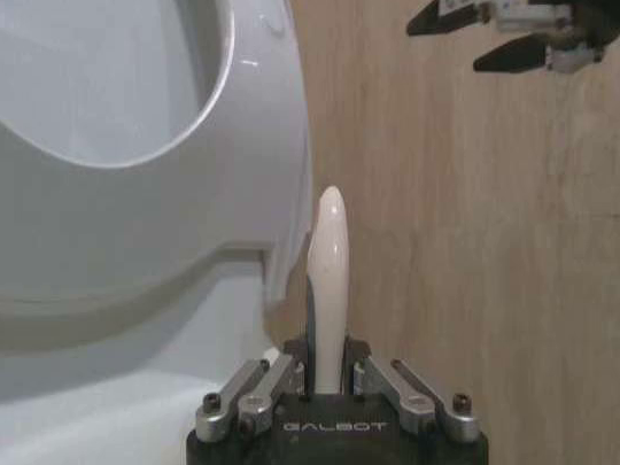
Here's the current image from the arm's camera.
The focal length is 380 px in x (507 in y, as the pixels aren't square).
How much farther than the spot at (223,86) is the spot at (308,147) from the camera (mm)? Approx. 80mm
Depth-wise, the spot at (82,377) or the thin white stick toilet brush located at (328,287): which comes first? The thin white stick toilet brush located at (328,287)
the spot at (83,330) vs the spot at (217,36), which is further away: The spot at (217,36)
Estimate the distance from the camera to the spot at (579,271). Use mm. Approx. 467mm
